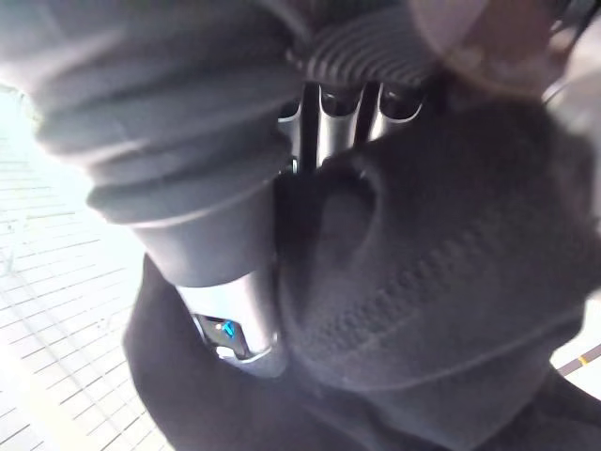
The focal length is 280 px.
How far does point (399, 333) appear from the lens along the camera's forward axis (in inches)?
2.53

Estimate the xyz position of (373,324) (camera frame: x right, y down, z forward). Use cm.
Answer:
(1.8, 2.0, 6.4)

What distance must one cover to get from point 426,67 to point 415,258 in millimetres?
44

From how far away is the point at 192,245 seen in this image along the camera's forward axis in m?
0.063

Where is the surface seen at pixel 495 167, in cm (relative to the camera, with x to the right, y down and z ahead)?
(4.4, -1.5, 6.1)

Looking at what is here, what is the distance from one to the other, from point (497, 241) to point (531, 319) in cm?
1.9

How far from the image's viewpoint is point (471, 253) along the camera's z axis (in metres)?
0.060

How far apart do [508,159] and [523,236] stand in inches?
0.66

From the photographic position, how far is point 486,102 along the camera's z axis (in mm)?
65

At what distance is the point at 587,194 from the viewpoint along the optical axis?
0.187ft

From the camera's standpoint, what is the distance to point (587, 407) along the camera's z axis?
8.6 cm

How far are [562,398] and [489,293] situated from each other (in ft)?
0.182

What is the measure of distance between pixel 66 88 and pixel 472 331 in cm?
8.8

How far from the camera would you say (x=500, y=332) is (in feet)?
0.203

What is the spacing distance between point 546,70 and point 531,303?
51mm

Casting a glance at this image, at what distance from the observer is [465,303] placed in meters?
0.062

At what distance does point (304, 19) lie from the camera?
49 millimetres

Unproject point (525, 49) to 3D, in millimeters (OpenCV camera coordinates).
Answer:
(51, -41, 62)
